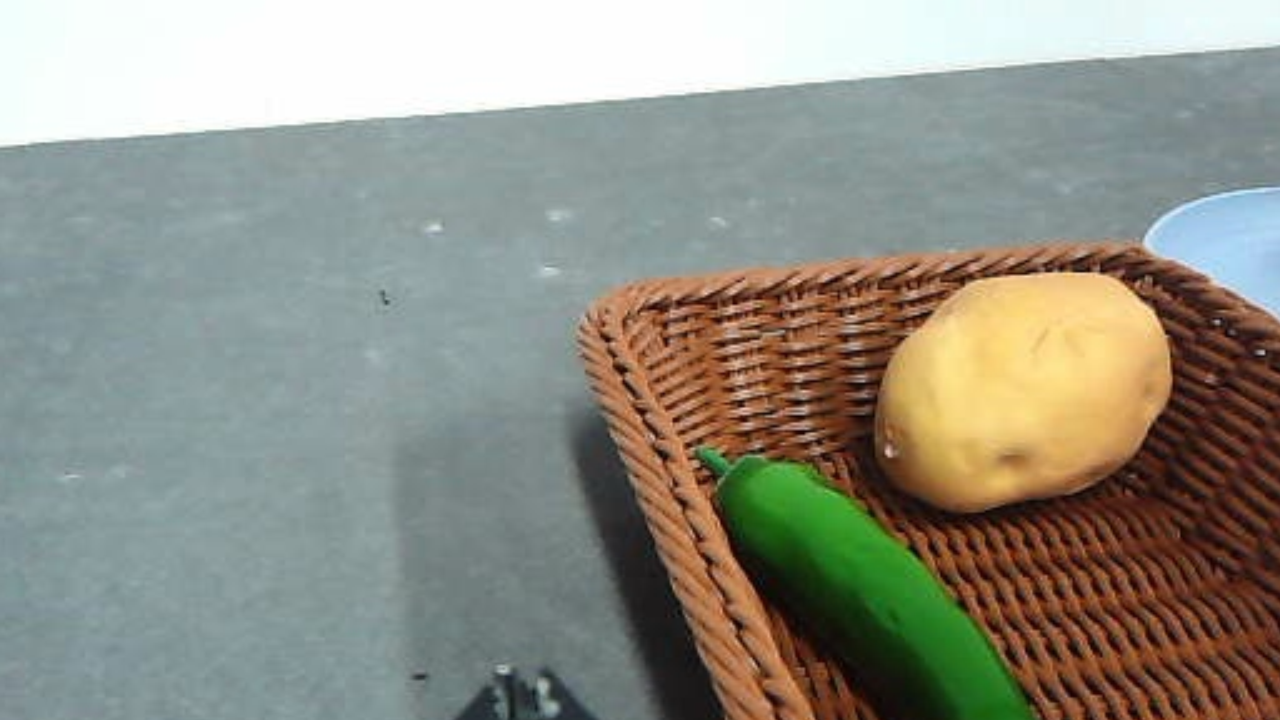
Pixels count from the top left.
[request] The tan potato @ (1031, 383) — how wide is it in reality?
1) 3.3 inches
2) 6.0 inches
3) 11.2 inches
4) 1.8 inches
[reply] 1) 3.3 inches
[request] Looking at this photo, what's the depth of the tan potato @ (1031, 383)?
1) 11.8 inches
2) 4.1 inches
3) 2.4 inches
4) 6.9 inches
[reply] 1) 11.8 inches
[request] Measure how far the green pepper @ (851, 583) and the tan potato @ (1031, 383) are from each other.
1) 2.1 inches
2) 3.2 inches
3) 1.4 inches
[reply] 2) 3.2 inches
